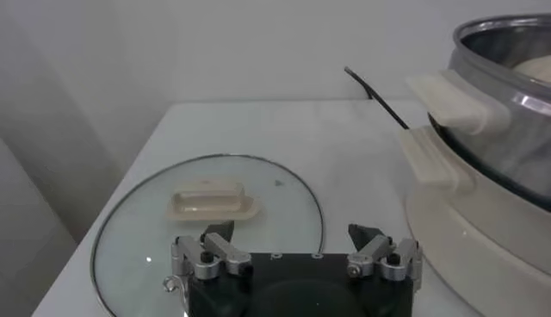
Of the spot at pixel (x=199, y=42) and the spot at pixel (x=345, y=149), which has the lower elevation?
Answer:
the spot at pixel (x=345, y=149)
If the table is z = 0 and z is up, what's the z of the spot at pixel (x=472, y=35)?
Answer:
approx. 20.5 centimeters
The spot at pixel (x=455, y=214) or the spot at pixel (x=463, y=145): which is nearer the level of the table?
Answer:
the spot at pixel (x=455, y=214)
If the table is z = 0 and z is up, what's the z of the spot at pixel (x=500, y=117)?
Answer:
approx. 18.7 centimeters
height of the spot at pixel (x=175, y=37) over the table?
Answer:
approx. 13.5 centimeters
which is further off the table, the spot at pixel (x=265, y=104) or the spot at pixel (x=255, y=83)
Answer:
the spot at pixel (x=255, y=83)
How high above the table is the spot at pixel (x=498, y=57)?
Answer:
approx. 18.0 centimeters
